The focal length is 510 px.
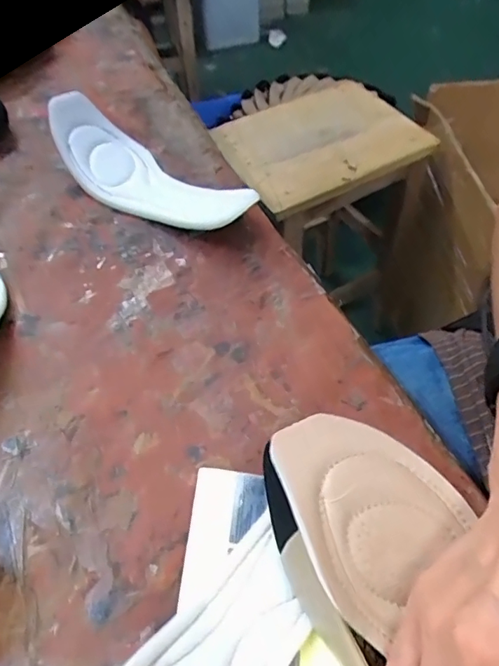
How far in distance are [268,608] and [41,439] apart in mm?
169

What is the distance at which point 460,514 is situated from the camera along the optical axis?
23.9 cm

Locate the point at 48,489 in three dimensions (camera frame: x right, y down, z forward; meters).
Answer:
(-0.118, 0.092, 0.301)

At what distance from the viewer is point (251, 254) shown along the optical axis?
41.2cm

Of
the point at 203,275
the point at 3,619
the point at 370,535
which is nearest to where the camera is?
the point at 370,535

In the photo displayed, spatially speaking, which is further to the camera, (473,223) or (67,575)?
(473,223)

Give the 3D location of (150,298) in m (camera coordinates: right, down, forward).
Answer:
(-0.075, -0.026, 0.391)

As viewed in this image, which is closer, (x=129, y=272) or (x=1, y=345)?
(x=1, y=345)

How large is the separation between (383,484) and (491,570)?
0.06m

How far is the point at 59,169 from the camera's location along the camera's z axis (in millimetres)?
494

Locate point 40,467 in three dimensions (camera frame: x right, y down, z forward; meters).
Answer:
(-0.126, 0.081, 0.311)

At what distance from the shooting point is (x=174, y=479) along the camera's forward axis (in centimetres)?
30.6

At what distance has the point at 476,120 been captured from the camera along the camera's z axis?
1155 mm

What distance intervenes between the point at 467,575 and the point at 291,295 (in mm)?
231

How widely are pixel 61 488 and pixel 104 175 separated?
0.921 feet

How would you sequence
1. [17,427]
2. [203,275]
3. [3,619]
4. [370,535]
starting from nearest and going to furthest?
1. [370,535]
2. [3,619]
3. [17,427]
4. [203,275]

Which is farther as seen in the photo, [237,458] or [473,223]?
[473,223]

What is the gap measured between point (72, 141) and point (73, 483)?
1.061ft

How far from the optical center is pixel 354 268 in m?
1.26

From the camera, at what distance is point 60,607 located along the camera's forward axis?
26.6 centimetres

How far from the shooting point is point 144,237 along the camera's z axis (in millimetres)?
431

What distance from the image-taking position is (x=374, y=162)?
0.79 meters

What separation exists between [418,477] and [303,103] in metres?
0.81
